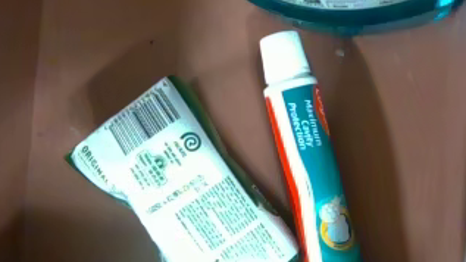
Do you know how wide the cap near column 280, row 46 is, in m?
0.016 m

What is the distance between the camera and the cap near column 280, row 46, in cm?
18.9 cm

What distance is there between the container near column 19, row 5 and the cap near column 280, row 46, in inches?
4.8 in

